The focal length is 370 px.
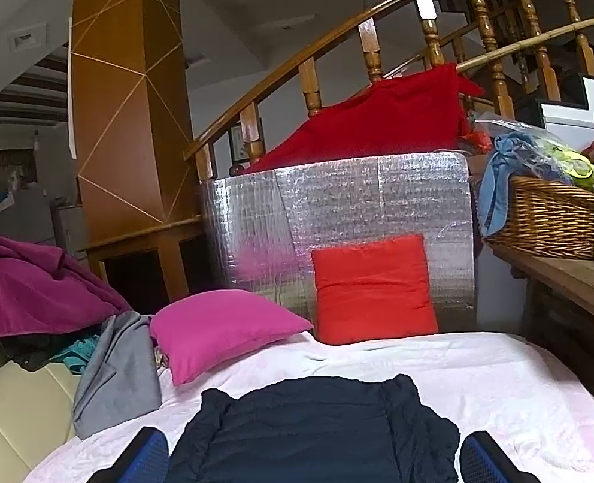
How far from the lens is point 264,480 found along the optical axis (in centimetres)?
47.9

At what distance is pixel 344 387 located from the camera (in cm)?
67.9

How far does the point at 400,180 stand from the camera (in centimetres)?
124.6

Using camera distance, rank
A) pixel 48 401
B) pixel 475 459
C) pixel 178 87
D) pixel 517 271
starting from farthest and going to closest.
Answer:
1. pixel 178 87
2. pixel 517 271
3. pixel 48 401
4. pixel 475 459

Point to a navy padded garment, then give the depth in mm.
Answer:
[317,447], 534 mm

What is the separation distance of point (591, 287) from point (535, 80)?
244.8cm

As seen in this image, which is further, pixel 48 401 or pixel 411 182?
pixel 411 182

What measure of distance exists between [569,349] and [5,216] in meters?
5.072

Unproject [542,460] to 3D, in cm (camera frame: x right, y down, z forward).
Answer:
(41.1, 33.7, 42.7)

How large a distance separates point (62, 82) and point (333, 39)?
3.572 metres

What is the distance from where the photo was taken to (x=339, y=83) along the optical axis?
3.978 metres

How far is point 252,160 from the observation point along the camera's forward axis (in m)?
1.396

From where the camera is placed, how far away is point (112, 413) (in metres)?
0.784

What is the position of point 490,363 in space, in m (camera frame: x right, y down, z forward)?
(0.478, 0.280, 0.778)

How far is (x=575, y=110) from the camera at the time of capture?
1.113 metres

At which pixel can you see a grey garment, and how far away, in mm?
[120, 382], 859 mm

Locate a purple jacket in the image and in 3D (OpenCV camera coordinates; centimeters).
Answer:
(6, 286), at (-73.6, 6.4, 71.6)

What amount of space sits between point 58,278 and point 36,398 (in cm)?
35.4

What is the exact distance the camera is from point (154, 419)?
779 mm

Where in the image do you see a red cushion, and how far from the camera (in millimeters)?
(374, 289), 1182 millimeters

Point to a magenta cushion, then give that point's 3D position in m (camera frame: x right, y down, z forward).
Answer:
[227,331], at (-0.176, 0.222, 0.901)

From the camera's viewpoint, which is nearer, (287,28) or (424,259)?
(424,259)
